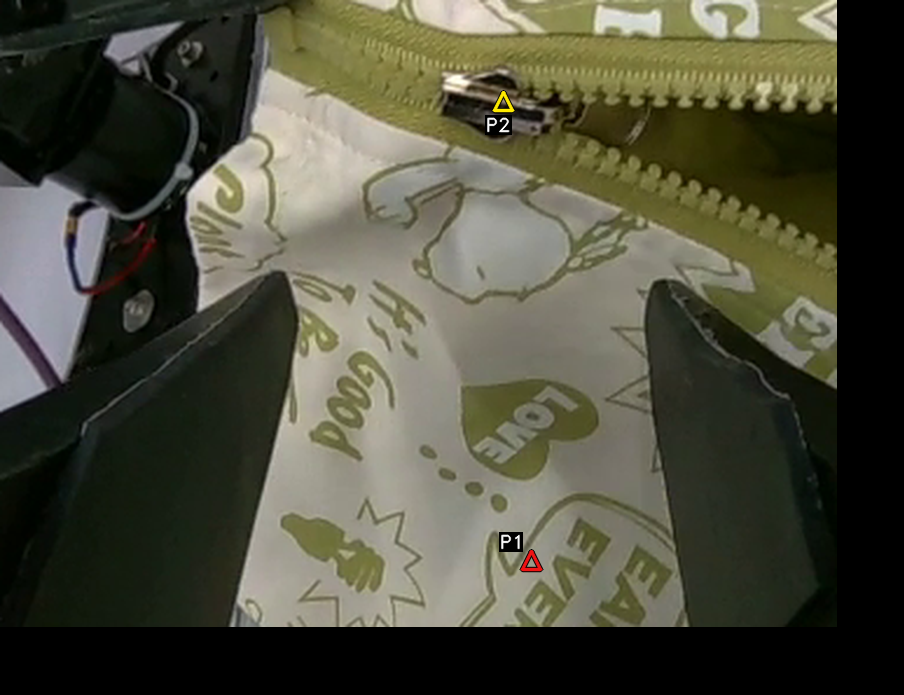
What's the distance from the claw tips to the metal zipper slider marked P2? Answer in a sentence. The metal zipper slider marked P2 is 3.3 cm away.
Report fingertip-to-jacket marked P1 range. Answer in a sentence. The jacket marked P1 is 7.0 cm away.
